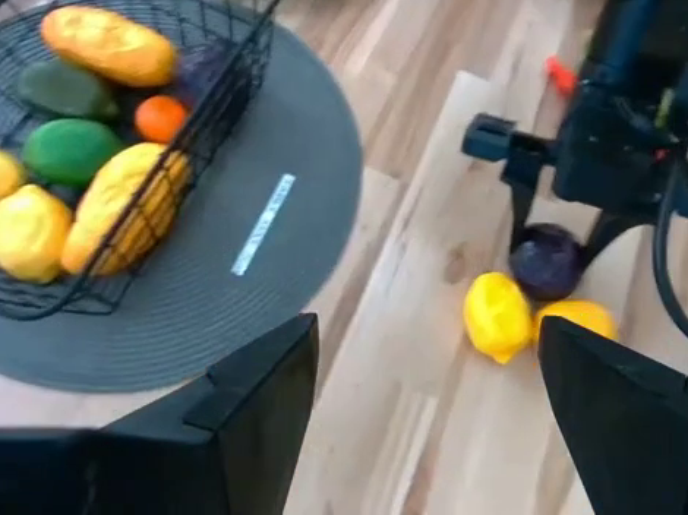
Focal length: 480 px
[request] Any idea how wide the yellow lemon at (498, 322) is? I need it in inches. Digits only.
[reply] 2.1
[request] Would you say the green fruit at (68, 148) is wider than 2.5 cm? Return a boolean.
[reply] True
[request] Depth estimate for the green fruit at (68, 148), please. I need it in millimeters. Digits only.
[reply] 345
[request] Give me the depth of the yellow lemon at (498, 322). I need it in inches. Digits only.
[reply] 14.1
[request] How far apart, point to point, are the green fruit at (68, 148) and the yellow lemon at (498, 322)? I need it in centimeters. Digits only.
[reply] 34.4
